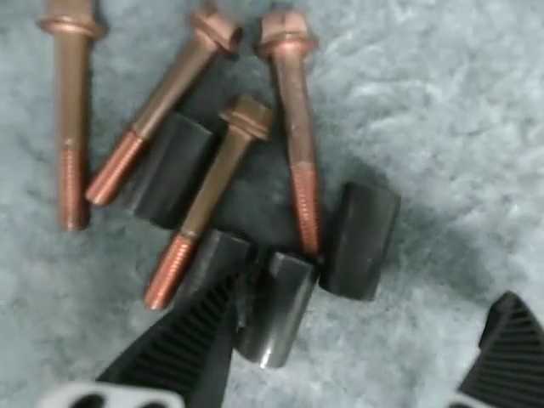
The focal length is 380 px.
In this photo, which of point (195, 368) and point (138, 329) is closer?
point (195, 368)

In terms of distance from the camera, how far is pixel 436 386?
0.12 m

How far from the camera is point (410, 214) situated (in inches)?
4.91

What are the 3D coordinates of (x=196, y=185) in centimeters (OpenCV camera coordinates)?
(-2.7, -0.6, 12.3)

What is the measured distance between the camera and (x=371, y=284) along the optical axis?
4.50 inches

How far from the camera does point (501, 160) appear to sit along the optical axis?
12.3 cm

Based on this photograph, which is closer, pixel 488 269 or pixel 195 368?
pixel 195 368

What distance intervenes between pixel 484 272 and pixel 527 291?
0.57 inches

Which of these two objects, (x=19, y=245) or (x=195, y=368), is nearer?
(x=195, y=368)

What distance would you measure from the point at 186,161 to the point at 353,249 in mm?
57

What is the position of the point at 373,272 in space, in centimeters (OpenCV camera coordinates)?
(2.7, 2.0, 11.4)

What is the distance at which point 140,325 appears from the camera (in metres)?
0.13

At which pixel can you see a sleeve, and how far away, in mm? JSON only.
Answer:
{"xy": [277, 309], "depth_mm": 115}

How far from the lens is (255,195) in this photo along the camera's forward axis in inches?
5.05

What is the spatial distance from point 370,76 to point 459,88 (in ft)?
0.09

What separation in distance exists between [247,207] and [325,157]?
1.22 inches

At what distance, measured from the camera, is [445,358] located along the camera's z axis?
0.12m

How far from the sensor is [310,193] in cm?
12.1
